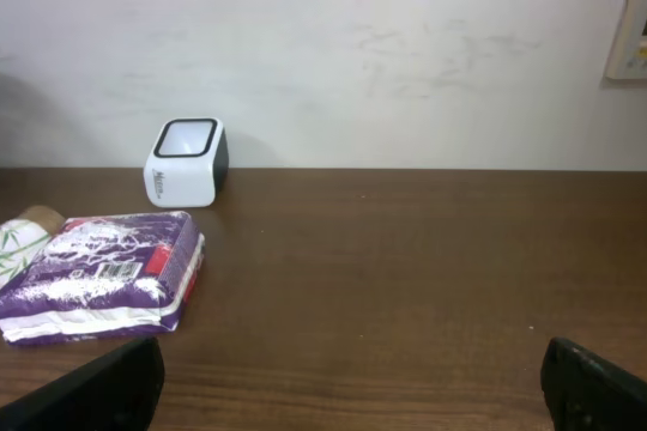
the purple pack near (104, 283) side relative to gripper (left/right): Left.
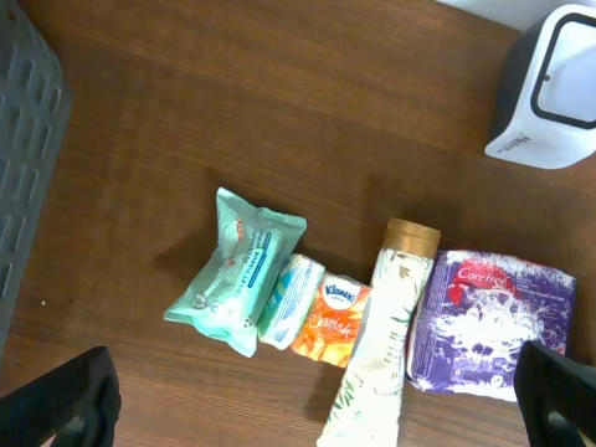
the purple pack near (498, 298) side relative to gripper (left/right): Right.
